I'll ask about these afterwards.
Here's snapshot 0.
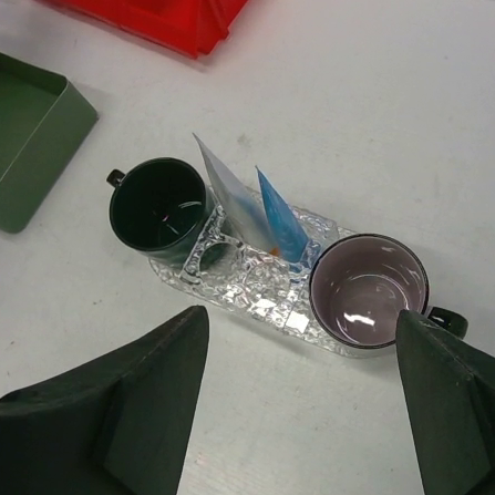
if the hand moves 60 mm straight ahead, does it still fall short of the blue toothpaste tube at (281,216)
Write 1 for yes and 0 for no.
1
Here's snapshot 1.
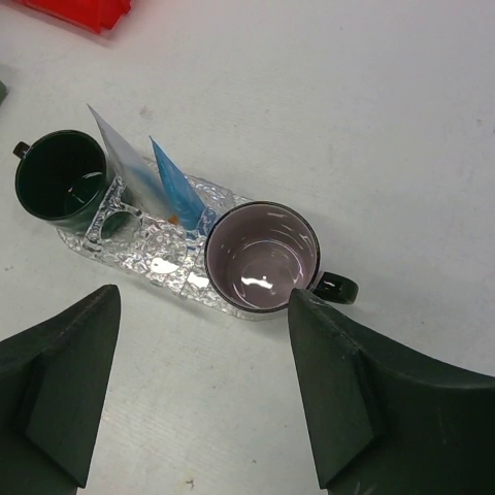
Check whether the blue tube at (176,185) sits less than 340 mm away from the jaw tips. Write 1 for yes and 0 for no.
1
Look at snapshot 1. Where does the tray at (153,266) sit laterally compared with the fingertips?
left: 45 mm
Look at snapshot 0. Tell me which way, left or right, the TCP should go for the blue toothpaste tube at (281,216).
left
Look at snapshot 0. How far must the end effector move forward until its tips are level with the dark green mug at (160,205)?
about 247 mm
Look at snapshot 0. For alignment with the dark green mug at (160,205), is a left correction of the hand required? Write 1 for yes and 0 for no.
1
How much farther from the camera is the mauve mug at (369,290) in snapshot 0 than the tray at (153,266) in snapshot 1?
59 mm
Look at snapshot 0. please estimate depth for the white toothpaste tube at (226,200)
about 300 mm
